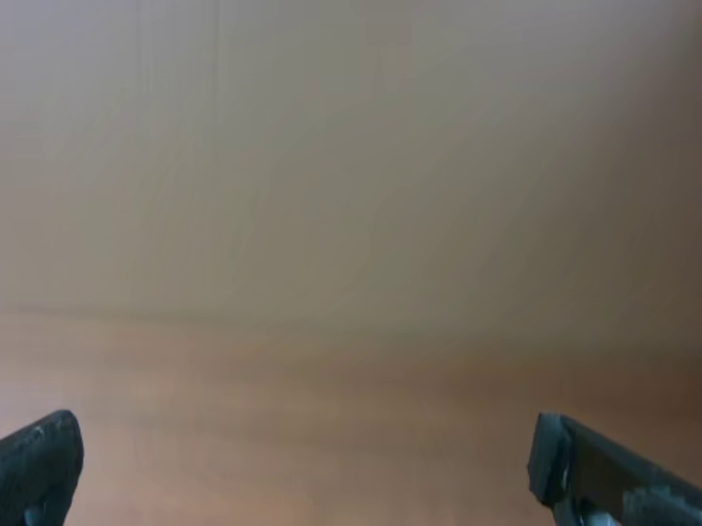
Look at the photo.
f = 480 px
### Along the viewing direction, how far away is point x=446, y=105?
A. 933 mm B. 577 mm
B

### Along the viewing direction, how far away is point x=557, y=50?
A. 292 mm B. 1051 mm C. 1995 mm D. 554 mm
D

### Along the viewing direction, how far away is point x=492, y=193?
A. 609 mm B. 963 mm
A

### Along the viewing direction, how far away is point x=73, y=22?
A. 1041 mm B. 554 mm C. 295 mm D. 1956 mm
B

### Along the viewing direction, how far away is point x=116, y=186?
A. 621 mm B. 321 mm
A

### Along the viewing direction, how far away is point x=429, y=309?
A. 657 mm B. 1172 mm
A

